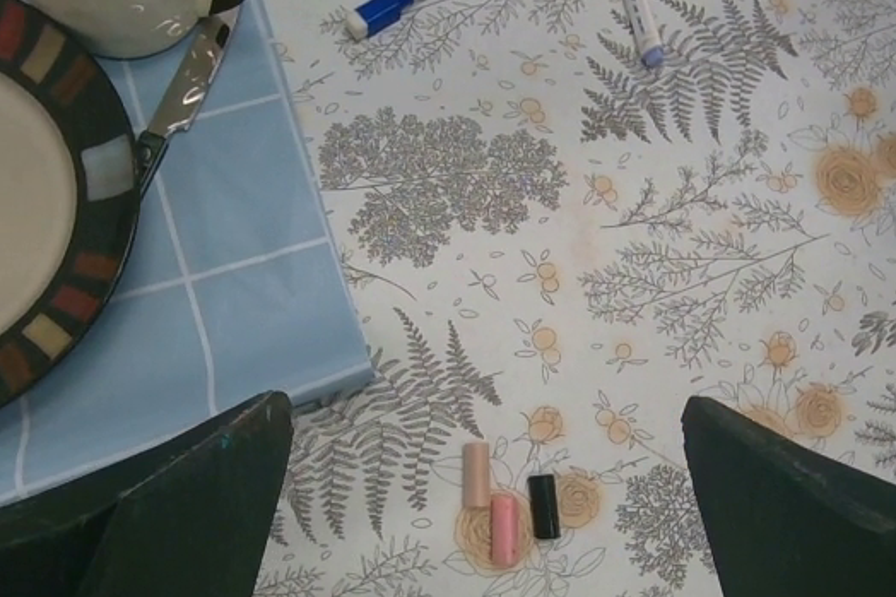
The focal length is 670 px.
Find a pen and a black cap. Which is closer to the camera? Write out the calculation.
Pen: at (648, 41), depth: about 38.4 cm
Black cap: at (542, 486), depth: about 32.5 cm
Comparison: 32.5 < 38.4
Closer to the camera: black cap
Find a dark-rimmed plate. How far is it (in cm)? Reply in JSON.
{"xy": [48, 171], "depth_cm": 31.2}
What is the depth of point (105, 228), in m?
0.301
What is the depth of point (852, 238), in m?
0.389
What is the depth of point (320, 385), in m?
0.298
